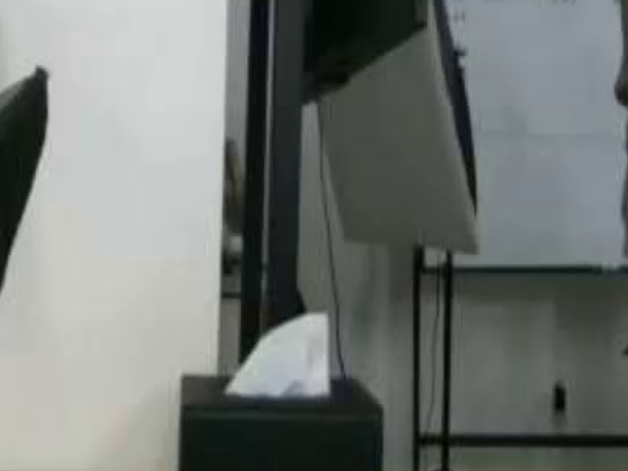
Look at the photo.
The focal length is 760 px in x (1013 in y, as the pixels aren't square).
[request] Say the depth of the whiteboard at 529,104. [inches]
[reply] 116 in
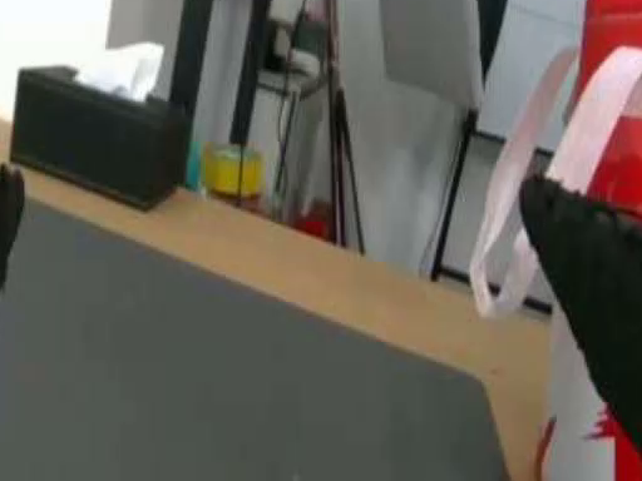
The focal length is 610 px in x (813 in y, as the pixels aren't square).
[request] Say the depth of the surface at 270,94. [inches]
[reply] 79 in
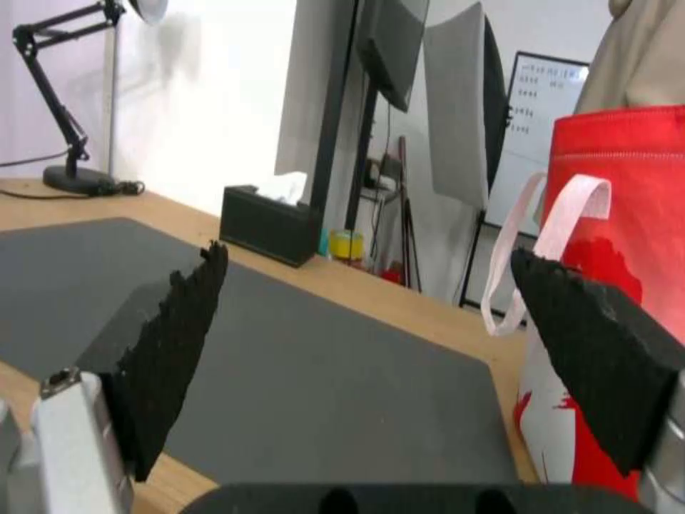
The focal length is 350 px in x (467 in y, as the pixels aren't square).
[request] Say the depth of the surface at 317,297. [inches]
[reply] 26 in
